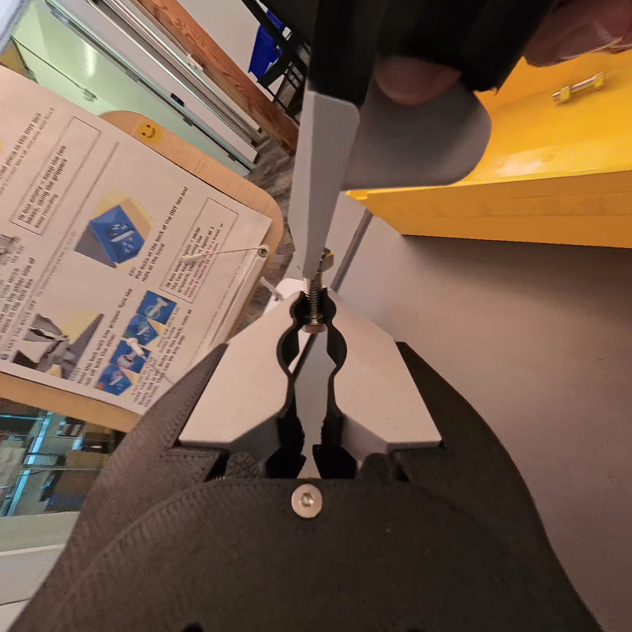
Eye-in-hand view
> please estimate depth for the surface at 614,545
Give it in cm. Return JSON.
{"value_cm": 15.7}
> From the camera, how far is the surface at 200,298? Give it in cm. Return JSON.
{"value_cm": 32.5}
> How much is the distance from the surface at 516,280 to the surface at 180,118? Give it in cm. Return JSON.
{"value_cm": 441.2}
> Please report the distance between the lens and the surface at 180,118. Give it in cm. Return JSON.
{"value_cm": 336.9}
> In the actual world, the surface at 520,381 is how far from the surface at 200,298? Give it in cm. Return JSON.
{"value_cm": 33.7}
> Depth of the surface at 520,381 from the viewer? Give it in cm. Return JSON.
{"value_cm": 21.8}
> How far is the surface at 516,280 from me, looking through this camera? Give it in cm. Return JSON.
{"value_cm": 24.8}
